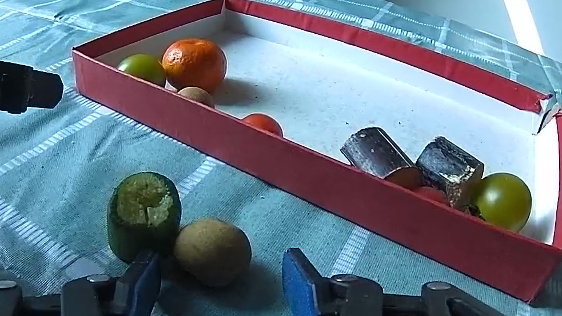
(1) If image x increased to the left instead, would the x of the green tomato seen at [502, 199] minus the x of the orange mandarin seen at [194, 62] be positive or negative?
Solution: negative
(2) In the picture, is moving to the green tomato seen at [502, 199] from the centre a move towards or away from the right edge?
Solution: towards
